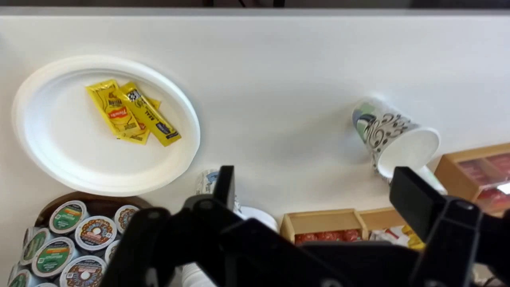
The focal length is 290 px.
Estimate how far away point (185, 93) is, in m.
0.395
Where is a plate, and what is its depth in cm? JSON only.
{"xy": [105, 166], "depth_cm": 43.8}
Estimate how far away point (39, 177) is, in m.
0.429
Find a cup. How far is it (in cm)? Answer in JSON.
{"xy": [401, 142], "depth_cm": 37.7}
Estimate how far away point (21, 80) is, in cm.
34.3
